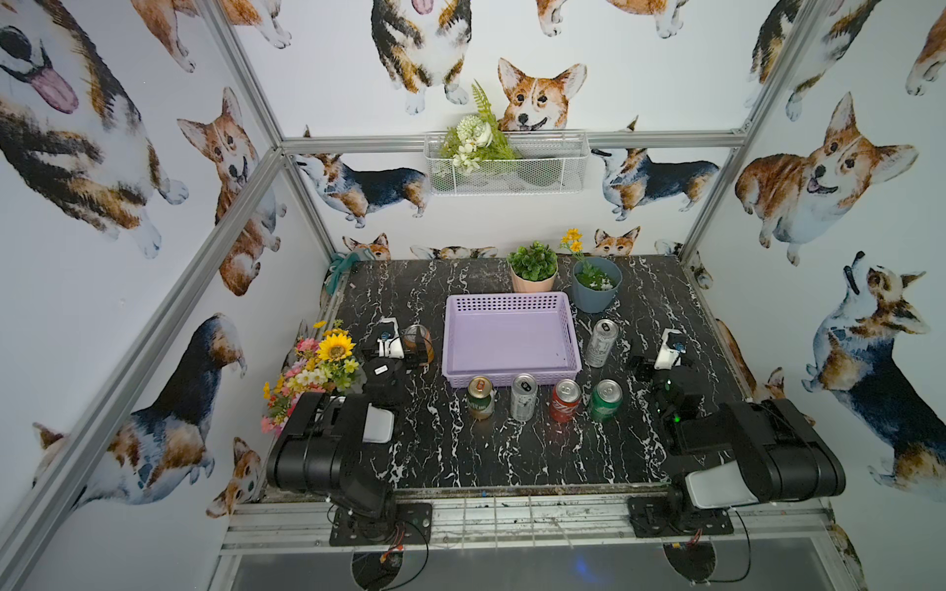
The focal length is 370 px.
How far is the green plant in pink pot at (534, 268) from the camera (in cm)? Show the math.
Edge pixels: (510, 273), (557, 262)
True span ≈ 13.8 cm
Span in pixels = sqrt((557 - 510)^2 + (273 - 262)^2) = 48 px
Distance = focal length * true span / span in pixels = 370 * 13.8 / 48 = 106.4 cm
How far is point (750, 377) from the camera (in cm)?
98.3
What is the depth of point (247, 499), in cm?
82.1
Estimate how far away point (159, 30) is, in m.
0.619
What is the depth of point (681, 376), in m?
0.711
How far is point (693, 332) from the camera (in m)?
1.054
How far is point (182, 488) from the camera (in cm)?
63.6
